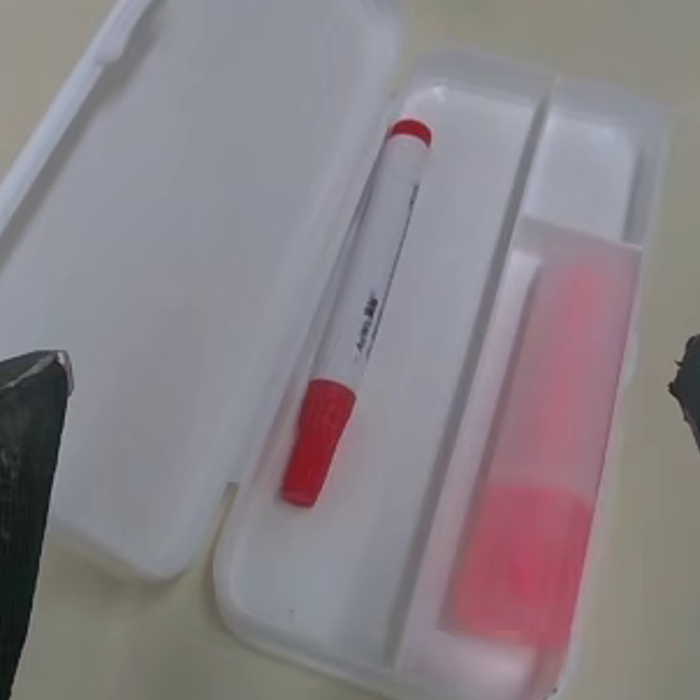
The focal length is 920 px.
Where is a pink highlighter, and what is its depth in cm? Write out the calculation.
Position in the image: (518, 580)
Edges: (493, 428), (602, 451)
Size in pixels = sqrt((602 - 493)^2 + (451 - 428)^2) = 111 px
Physical size ≈ 2.8 cm
Distance = focal length * physical size / size in pixels = 920 * 2.8 / 111 = 23.2 cm
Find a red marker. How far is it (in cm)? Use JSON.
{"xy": [346, 344], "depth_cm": 25.2}
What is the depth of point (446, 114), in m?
0.304
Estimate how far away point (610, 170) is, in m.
0.291
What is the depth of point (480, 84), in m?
0.311
